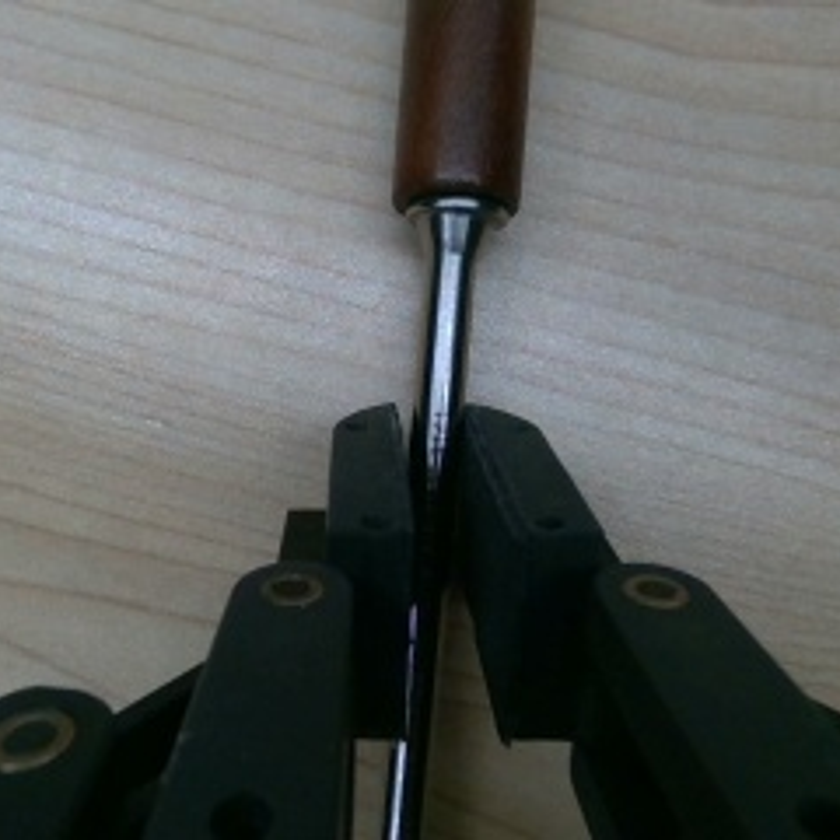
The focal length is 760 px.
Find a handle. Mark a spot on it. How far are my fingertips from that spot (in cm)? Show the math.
Where the fingertips would meet: pixel (426, 464), depth ~ 11.2 cm
Handle: pixel (467, 43), depth ~ 8.4 cm
Forward = object depth - fingertip depth = 8.4 - 11.2 = -2.8 cm
Right of the fingertips ~ 0.2 cm
Down from the fingertips ~ -4.8 cm
Straight-line distance = sqrt(forward**2 + right**2 + down**2) = sqrt((-2.8)**2 + 0.2**2 + (-4.8)**2) = 5.6 cm
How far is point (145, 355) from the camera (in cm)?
11.4
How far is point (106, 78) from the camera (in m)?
0.115
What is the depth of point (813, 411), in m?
0.111
